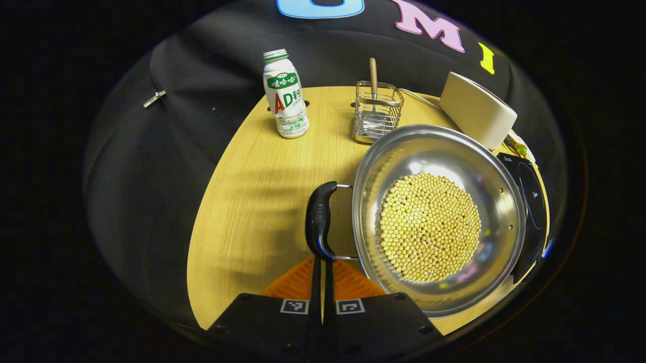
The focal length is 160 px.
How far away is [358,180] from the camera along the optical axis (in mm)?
149

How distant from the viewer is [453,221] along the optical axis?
0.586 feet

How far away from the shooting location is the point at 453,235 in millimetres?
167

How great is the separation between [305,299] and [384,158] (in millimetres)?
184

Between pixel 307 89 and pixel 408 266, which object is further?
pixel 307 89

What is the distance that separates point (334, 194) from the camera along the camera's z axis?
0.222m

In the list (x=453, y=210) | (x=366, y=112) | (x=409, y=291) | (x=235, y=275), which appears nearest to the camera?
(x=409, y=291)

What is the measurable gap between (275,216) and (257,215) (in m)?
0.026

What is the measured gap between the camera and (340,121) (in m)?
0.323

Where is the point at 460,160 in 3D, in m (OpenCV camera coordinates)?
(0.218, -0.046, 0.196)

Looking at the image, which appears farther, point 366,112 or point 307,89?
point 307,89

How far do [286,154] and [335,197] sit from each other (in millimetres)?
123

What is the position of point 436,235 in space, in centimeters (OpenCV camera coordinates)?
(14.7, 7.7, 17.1)

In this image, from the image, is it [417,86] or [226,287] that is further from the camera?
[417,86]

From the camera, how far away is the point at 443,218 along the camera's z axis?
7.32 inches

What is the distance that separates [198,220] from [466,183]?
1.467 ft

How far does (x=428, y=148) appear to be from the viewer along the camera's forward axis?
0.205 meters

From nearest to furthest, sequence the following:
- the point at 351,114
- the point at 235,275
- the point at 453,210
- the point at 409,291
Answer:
the point at 409,291 < the point at 235,275 < the point at 453,210 < the point at 351,114

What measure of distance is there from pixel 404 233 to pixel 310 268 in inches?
5.06

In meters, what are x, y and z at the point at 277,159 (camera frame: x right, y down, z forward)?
(-0.080, -0.048, 0.261)

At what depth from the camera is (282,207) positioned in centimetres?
21.0

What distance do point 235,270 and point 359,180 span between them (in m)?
0.195

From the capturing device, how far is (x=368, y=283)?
8.9 cm
